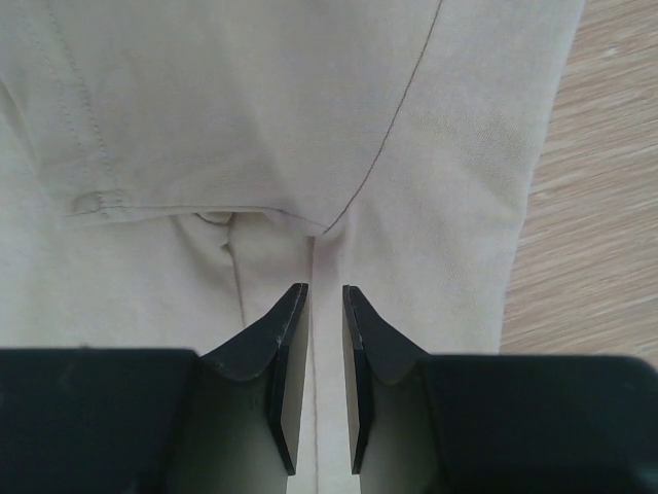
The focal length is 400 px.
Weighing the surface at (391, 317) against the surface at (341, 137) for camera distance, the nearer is the surface at (341, 137).
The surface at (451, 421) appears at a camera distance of 0.033 m.
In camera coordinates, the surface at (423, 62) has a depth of 0.139 m.
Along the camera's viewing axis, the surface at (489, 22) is 0.136 m out.
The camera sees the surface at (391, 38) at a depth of 0.134 m.
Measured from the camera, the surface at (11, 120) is 0.135 m away.
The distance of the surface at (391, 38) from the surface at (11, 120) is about 0.131 m.
